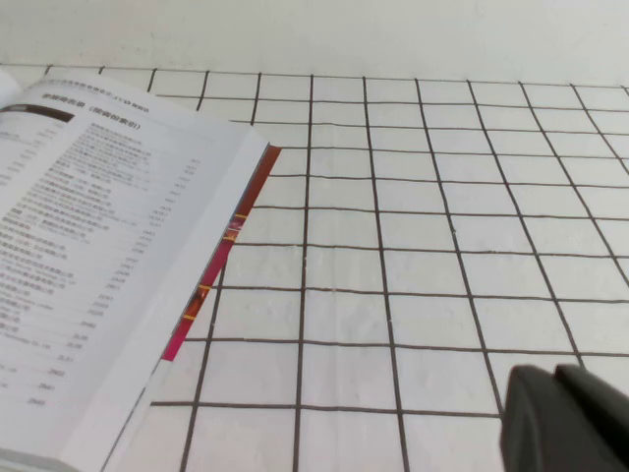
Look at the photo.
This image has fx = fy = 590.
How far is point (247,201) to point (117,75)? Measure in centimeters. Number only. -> 21.6
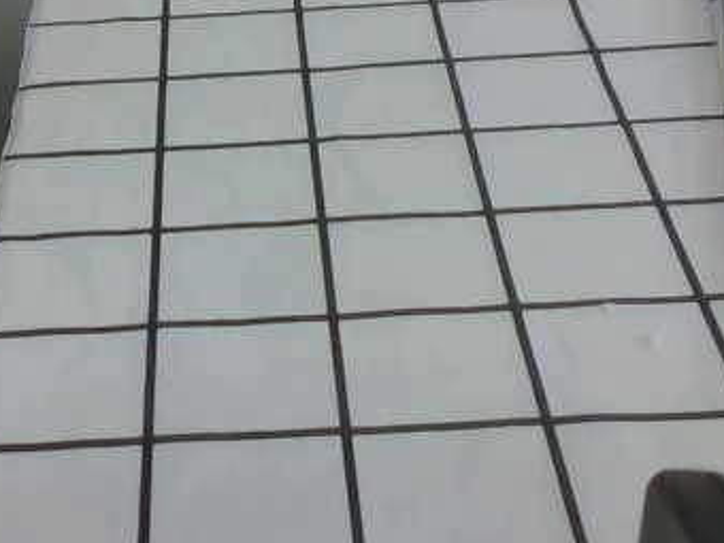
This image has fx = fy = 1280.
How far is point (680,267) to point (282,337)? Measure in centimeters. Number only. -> 11.9
